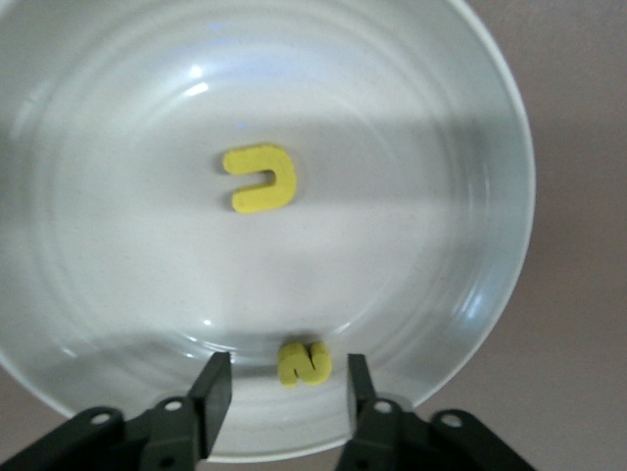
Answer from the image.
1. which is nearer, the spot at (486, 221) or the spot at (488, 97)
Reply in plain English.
That's the spot at (488, 97).
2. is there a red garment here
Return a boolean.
false
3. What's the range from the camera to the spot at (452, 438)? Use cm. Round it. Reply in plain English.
About 10 centimeters from the camera.
